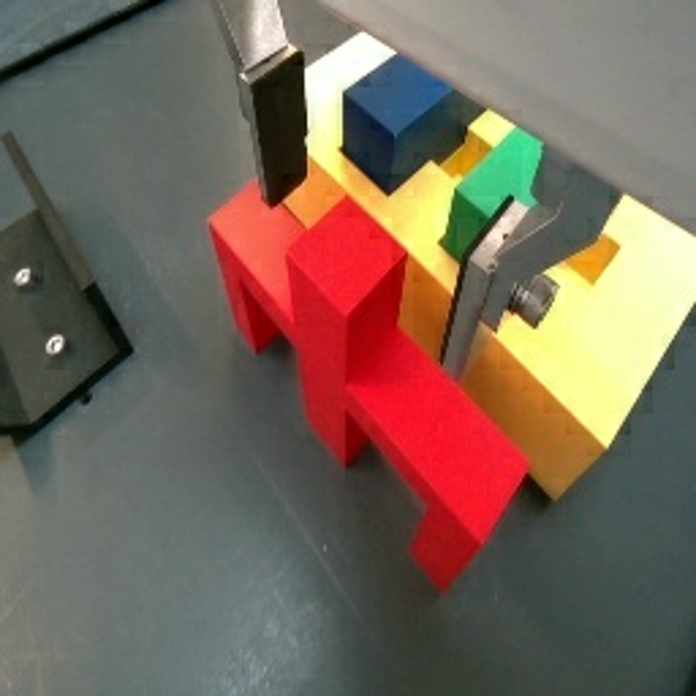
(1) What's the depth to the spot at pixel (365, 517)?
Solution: around 8.2 inches
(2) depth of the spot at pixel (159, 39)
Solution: around 15.2 inches
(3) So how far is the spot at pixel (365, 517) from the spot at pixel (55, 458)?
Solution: around 6.5 inches
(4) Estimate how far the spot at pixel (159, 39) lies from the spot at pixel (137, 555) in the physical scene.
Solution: around 13.8 inches
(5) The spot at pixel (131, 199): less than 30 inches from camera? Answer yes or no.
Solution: yes
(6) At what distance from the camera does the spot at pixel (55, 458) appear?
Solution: around 8.7 inches
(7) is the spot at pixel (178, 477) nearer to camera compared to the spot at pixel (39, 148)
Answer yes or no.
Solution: yes
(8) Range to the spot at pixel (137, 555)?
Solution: around 7.9 inches
